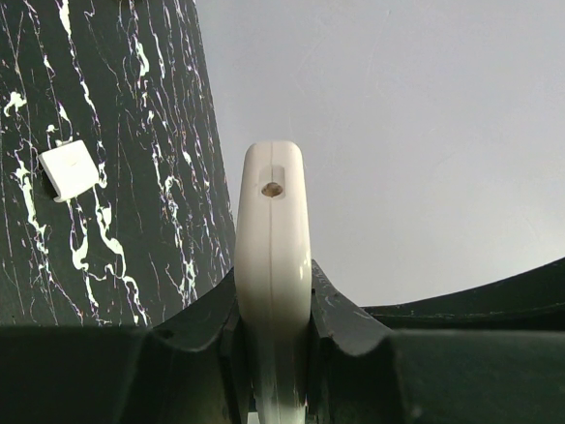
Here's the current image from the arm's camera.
Query: Where along the depth axis is point 99,171, counting from the camera, in centimeters?
Result: 31.0
Query: Could you estimate how far point 117,202 is from the camera, in centimeters?
Result: 33.1
Query: Now find how far point 324,121 is from point 309,198. Give it in centimeters.
Result: 15.4
